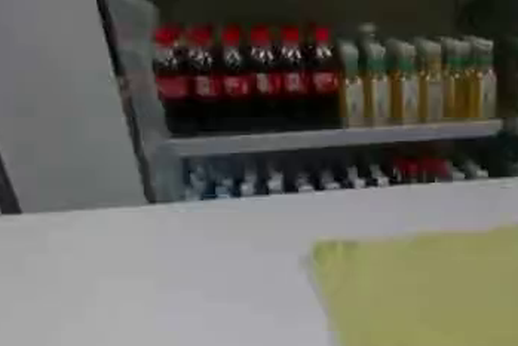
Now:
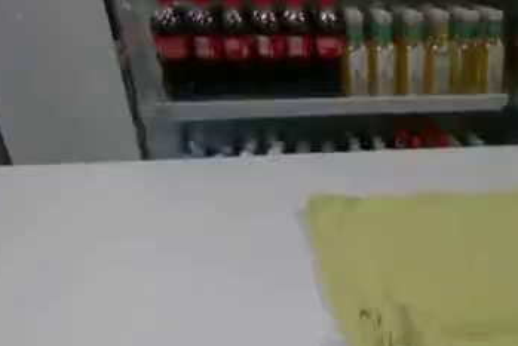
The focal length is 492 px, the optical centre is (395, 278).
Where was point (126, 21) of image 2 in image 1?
[129, 61]
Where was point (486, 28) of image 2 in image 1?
[477, 58]
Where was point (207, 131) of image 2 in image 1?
[207, 163]
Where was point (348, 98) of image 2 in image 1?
[346, 130]
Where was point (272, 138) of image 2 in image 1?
[272, 169]
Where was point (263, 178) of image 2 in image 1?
[267, 220]
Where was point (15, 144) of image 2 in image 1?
[20, 183]
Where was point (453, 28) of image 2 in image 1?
[445, 60]
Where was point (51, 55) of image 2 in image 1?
[55, 96]
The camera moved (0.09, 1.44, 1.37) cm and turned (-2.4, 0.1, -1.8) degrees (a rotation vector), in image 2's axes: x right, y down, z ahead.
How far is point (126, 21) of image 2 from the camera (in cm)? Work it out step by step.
Same point in image 1: (129, 61)
Lens distortion: small
Corrected for the turn = (129, 61) rotated by (2.4, -0.1, 1.8) degrees = (130, 27)
Disparity in y = 27 - 21 = 6 px, too small to triangulate
Depth ≈ 102.8 cm
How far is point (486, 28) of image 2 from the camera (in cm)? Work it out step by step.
Same point in image 1: (477, 58)
Lens distortion: small
Corrected for the turn = (477, 58) rotated by (2.4, -0.1, 1.8) degrees = (485, 36)
Disparity in y = 36 - 28 = 8 px, too small to triangulate
Depth ≈ 125.1 cm
